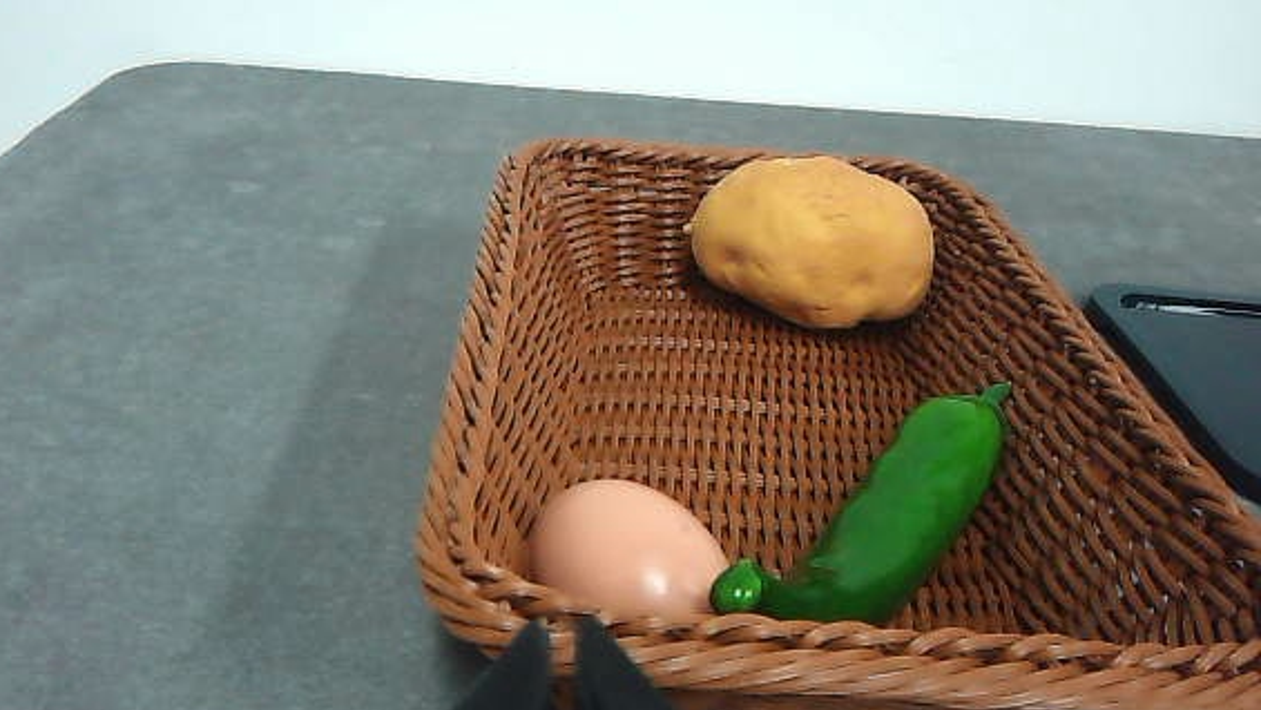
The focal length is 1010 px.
Cropping away the half of the image without the green pepper @ [896, 528], which half would be kept, left or right? Right
Bucketing x into two bins where bin 0 is the left half, which does the green pepper @ [896, 528] fall in, column 1 or column 0? Column 1
